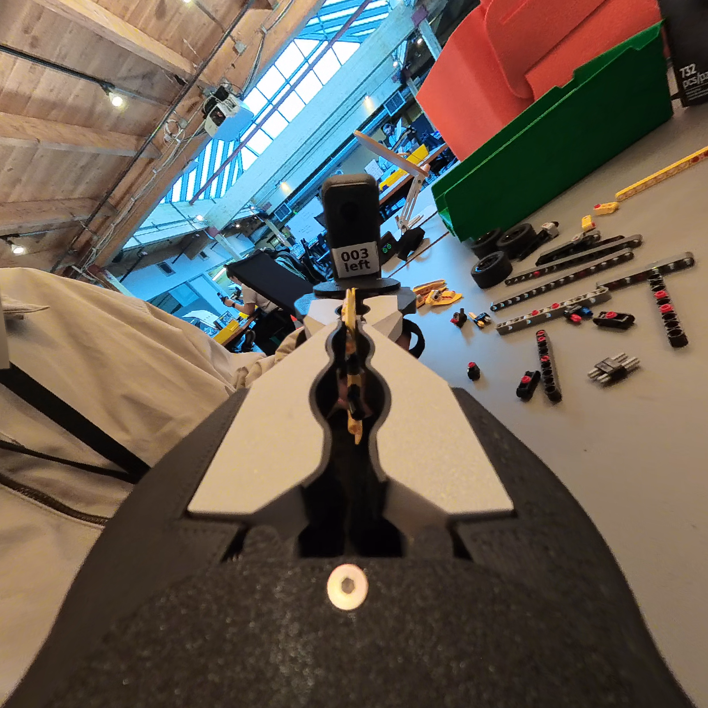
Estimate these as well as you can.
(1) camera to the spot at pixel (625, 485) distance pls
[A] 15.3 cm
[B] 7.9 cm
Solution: A
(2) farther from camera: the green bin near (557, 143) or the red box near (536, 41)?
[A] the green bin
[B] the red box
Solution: B
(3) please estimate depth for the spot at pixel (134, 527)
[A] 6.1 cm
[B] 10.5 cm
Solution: A
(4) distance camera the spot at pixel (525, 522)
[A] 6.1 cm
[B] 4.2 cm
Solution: A
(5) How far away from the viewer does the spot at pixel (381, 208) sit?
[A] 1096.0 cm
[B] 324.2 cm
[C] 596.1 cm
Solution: B
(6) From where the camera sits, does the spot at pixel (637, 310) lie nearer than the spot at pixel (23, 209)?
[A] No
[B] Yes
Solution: B
